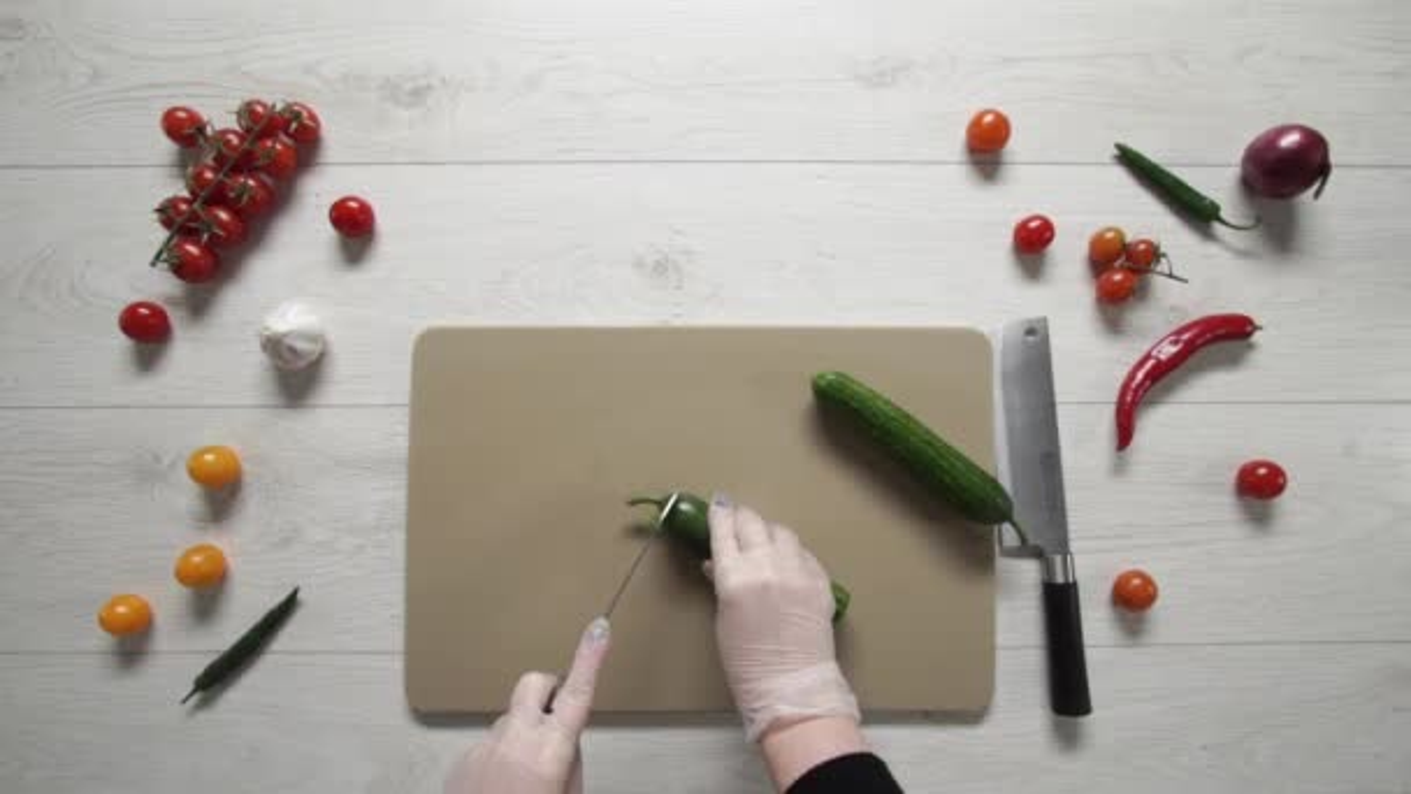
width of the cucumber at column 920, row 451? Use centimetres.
3.3 centimetres or so.

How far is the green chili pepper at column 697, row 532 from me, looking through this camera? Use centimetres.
I'd say 67.7 centimetres.

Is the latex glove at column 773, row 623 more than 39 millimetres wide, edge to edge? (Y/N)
Y

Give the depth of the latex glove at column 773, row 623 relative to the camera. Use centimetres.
Approximately 64.3 centimetres.

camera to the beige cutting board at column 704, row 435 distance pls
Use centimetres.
Roughly 71.3 centimetres from the viewpoint.

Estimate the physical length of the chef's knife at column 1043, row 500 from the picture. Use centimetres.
Around 30.5 centimetres, longest side.

